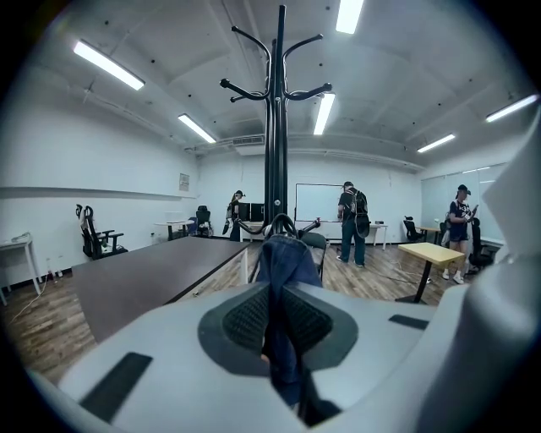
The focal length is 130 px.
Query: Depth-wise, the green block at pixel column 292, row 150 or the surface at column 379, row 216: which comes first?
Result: I can't answer that: there isn't a green block in the photo.
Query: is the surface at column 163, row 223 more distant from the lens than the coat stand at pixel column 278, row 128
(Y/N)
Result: Y.
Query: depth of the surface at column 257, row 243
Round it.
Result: Approx. 3.7m.
